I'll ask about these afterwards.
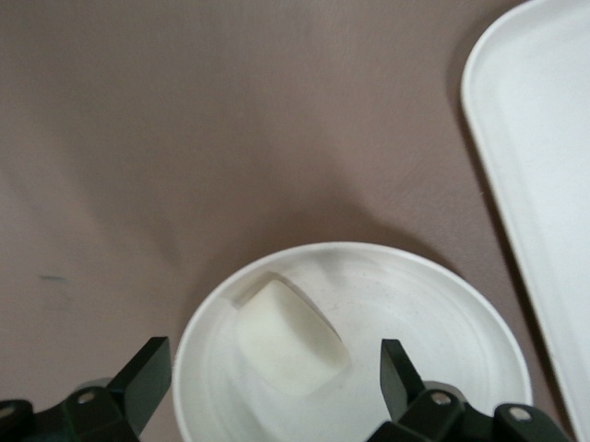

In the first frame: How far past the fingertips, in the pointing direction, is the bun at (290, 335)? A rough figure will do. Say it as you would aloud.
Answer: Forty-seven millimetres
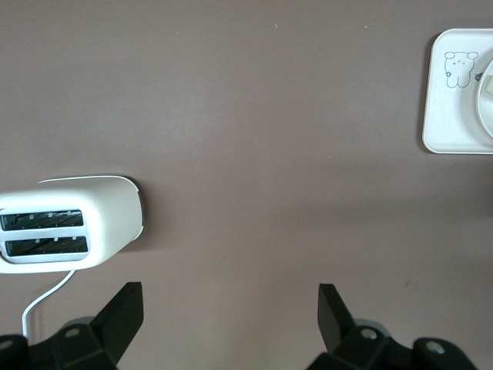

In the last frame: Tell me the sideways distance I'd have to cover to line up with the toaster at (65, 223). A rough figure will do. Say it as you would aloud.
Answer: Two hundred eighty-two millimetres left
